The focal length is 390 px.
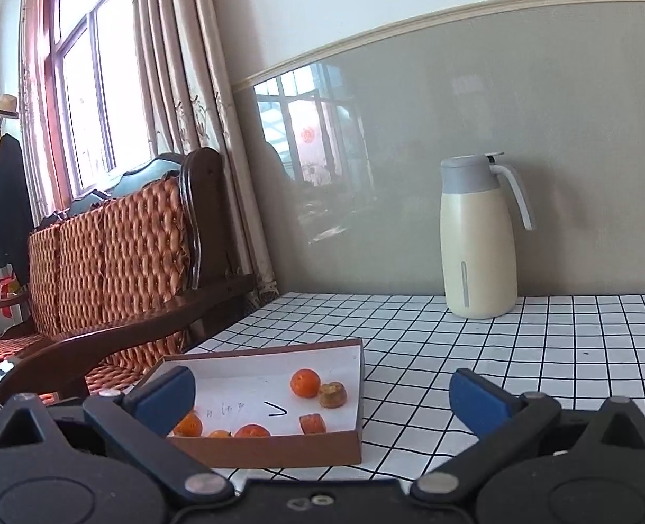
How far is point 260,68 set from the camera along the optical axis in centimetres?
91.6

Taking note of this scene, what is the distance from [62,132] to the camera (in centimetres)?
178.8

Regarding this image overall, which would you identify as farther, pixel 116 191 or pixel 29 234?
pixel 29 234

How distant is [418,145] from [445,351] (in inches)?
16.22

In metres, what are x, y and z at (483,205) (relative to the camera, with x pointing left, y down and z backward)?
(-0.255, -0.092, -0.586)

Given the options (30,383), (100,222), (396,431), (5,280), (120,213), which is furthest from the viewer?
(5,280)

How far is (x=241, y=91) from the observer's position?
0.948 metres

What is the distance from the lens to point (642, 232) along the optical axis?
540mm

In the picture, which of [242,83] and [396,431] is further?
[242,83]

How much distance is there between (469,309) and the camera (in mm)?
629

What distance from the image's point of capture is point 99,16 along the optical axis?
1386 mm

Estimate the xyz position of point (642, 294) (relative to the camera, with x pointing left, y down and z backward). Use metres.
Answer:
(-0.600, 0.053, -0.559)

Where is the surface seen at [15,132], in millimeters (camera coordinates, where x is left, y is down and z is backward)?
(1922, -835, -1823)

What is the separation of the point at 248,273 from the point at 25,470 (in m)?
0.958

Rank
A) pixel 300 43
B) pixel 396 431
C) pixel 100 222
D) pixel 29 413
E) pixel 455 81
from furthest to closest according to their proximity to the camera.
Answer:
1. pixel 100 222
2. pixel 300 43
3. pixel 455 81
4. pixel 396 431
5. pixel 29 413

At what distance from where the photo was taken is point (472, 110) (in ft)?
2.190

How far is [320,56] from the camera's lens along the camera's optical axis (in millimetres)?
805

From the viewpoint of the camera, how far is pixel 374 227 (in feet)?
2.800

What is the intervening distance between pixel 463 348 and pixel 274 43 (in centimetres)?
81.7

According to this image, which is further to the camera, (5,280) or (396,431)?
(5,280)

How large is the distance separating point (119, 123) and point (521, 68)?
1.515 metres

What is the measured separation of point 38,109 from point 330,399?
7.275 feet

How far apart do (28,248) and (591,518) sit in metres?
2.377
